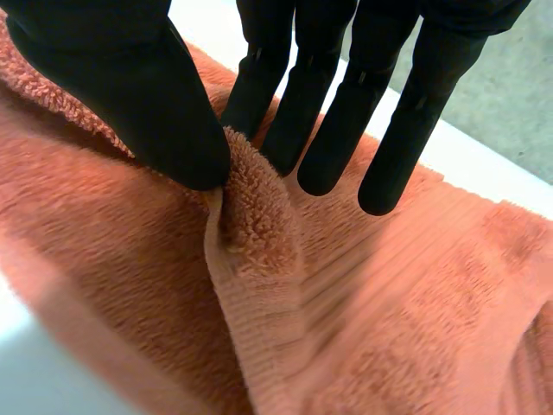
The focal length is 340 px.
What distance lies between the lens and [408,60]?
57.9 centimetres

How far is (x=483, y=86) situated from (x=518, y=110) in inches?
2.53

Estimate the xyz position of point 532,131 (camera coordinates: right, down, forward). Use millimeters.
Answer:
(401, -113, 522)

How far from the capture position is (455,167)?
1.212 feet

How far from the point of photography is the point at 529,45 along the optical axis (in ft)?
1.613

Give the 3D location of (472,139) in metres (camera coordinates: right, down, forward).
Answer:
(0.327, -0.107, 0.555)

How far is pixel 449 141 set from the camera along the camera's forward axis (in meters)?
0.466

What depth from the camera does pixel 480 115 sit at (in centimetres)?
55.1

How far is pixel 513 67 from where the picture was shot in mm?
509

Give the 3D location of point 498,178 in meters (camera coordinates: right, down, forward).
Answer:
(0.275, -0.032, 0.413)

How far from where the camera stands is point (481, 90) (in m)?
0.539

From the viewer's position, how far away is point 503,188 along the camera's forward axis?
0.382 meters

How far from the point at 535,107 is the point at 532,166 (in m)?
0.091

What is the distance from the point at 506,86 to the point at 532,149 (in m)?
0.106

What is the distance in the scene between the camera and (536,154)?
529mm
